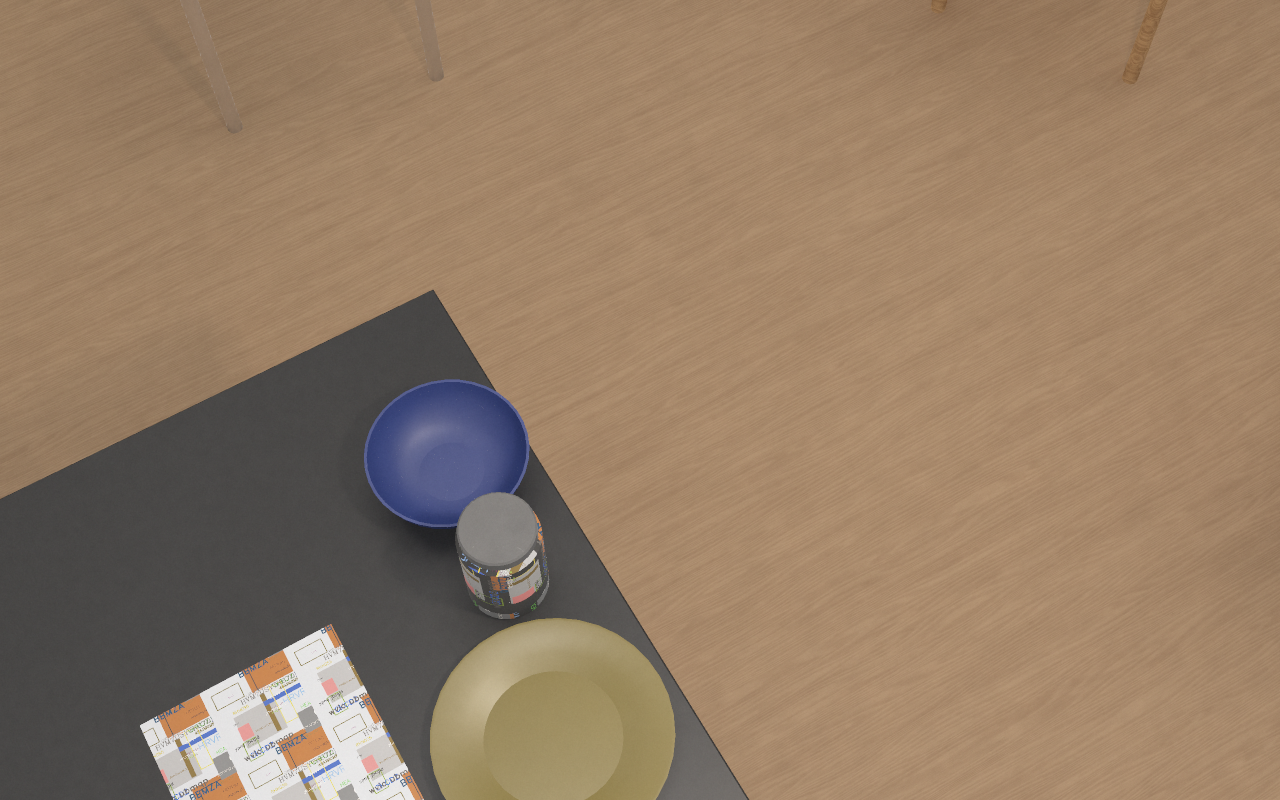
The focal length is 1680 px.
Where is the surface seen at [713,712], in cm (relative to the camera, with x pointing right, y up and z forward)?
(11.1, -47.1, 252.2)

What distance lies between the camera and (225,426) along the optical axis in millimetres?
1824

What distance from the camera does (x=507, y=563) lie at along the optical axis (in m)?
1.59

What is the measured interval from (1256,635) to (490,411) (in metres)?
1.39

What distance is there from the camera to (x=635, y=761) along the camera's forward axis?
1.63 m

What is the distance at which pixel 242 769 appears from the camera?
1641mm

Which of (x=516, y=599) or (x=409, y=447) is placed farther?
(x=409, y=447)

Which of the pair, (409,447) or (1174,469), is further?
(1174,469)

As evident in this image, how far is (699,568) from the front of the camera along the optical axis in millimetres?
2634

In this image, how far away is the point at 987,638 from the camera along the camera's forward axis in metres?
2.57

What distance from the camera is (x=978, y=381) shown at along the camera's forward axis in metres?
2.79

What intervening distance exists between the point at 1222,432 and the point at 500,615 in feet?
4.98

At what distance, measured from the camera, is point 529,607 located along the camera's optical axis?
1698mm

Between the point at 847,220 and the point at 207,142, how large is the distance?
1166mm

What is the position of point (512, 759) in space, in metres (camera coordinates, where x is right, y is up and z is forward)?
(-0.125, -0.352, 1.638)

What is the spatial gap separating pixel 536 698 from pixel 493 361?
3.988ft

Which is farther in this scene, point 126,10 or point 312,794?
point 126,10

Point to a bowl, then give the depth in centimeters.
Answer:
(444, 451), 180.1 centimeters
